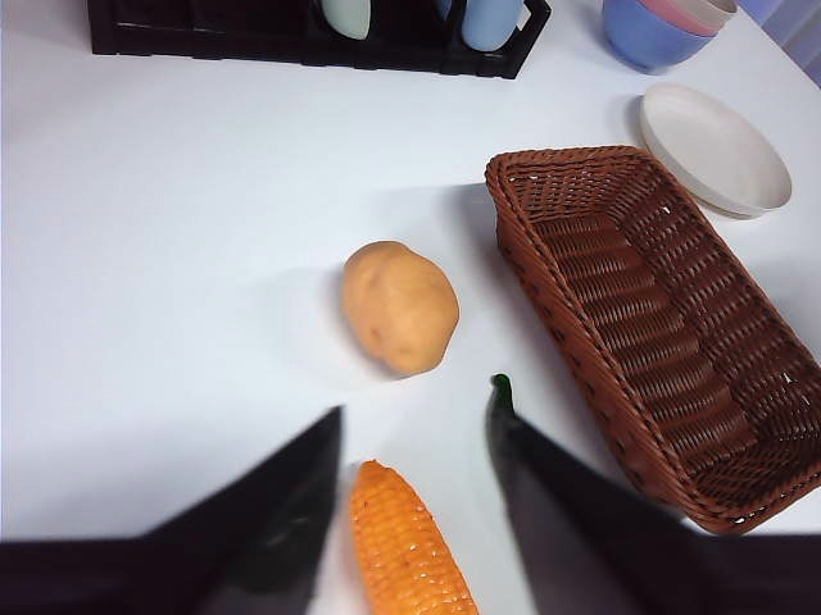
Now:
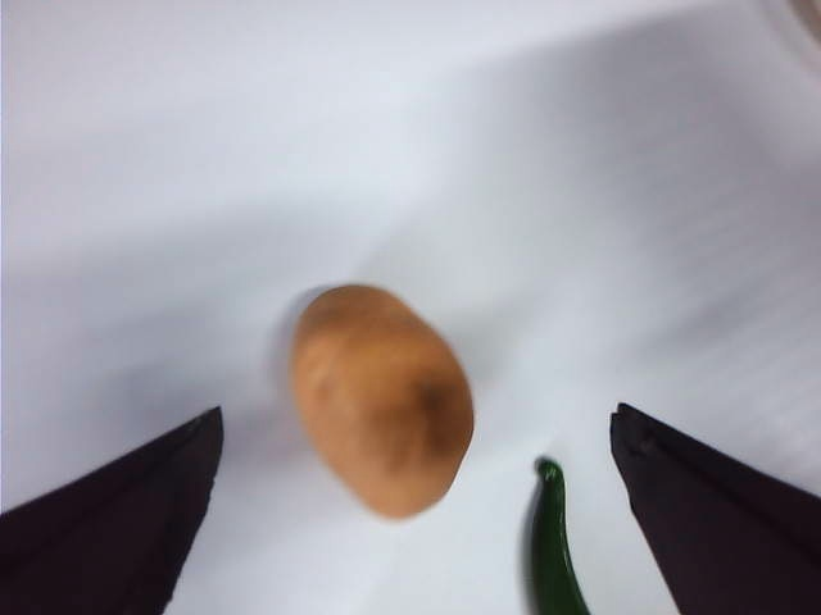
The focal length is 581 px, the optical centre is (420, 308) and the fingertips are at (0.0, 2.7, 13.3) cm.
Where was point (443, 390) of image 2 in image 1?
[443, 285]
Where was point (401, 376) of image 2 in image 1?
[421, 274]
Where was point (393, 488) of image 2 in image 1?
[416, 335]
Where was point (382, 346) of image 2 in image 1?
[409, 258]
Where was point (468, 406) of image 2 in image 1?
[457, 300]
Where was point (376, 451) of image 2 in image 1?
[408, 310]
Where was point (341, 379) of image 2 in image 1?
[386, 272]
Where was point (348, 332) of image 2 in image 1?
[387, 251]
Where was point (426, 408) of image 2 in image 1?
[435, 290]
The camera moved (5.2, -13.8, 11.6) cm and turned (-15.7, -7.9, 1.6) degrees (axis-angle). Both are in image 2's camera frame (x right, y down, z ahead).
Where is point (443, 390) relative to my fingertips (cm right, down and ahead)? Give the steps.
Match in image 1: (443, 285)
Lens distortion: small
With the camera's turn undone = (443, 285) rotated by (15.7, 7.9, -1.6) degrees = (525, 116)
Disparity in y = 116 − 390 = -274 px
Pixels from centre = 116 − 308 = -192 px
Depth = (focal length × move down − pixels from centre × move ahead) / disparity = (581 × (-13.8) − (-192) × 11.6) / (-274) = (-8017.8 − (-2227.2)) / (-274) = -5790.6 / (-274) = 21.1 cm
Right of the camera = (x − centre x) × depth / focal length = (443 − 420) × 21.1 / 581 = 0.8 cm
Down from the camera = (y − centre y) × depth / focal length = (390 − 308) × 21.1 / 581 = 3.0 cm
From the fingertips = (right, down, depth) − fingertips = (0.8, 3.0, 21.1) − (0.0, 2.7, 13.3) = (0.8, 0.3, 7.8) cm
If I closed now, would that point be between the fingertips? no
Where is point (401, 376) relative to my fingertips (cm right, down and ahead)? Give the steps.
Match in image 1: (421, 274)
Lens distortion: small
With the camera's turn undone = (421, 274) rotated by (15.7, 7.9, -1.6) degrees = (501, 105)
Disparity in y = 105 − 376 = -271 px
Pixels from centre = 105 − 308 = -203 px
Depth = (focal length × move down − pixels from centre × move ahead) / disparity = (581 × (-13.8) − (-203) × 11.6) / (-271) = (-8017.8 − (-2354.8)) / (-271) = -5663 / (-271) = 20.9 cm
Right of the camera = (x − centre x) × depth / focal length = (401 − 420) × 20.9 / 581 = -0.7 cm
Down from the camera = (y − centre y) × depth / focal length = (376 − 308) × 20.9 / 581 = 2.4 cm
From the fingertips = (right, down, depth) − fingertips = (-0.7, 2.4, 20.9) − (0.0, 2.7, 13.3) = (-0.7, -0.3, 7.6) cm
If I closed now, would that point be between the fingertips? no
